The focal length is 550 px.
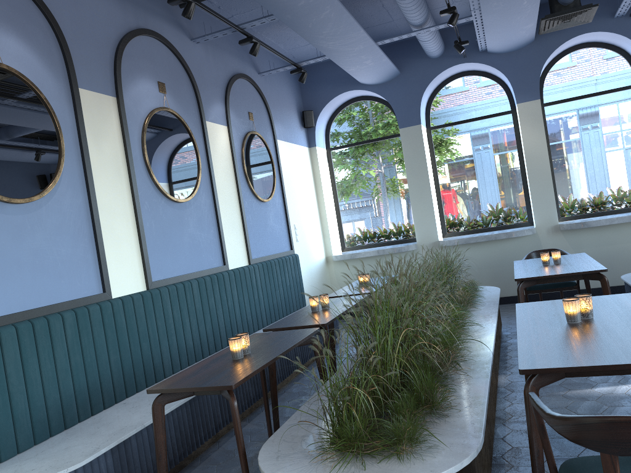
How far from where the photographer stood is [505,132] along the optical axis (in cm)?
790

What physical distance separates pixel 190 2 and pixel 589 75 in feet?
18.7

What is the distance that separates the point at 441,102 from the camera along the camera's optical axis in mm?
8174

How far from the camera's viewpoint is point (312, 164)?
8.40 metres

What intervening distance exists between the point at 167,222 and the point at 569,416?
3739mm

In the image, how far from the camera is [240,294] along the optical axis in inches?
218

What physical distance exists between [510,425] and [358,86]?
5777 millimetres

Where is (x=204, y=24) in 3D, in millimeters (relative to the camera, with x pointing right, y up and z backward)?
(-1176, 2257, -5811)

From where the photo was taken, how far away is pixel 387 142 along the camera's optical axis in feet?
27.9

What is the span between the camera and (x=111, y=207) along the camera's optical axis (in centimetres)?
406

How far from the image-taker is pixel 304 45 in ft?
24.2

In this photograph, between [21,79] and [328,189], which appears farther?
[328,189]

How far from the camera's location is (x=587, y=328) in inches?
102

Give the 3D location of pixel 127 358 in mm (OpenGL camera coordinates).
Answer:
(-1331, -863, -3876)

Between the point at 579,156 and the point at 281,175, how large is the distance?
13.6 feet

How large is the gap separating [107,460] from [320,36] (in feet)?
14.5

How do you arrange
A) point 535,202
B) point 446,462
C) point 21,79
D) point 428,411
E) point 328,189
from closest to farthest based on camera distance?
point 446,462 < point 428,411 < point 21,79 < point 535,202 < point 328,189

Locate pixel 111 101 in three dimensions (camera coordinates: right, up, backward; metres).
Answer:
(-1.58, 1.04, -4.23)

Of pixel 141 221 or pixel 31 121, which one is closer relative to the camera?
pixel 31 121

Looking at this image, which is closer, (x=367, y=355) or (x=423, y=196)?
(x=367, y=355)

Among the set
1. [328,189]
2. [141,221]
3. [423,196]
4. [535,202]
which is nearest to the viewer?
[141,221]

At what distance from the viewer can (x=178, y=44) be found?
526 cm

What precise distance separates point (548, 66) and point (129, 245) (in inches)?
249
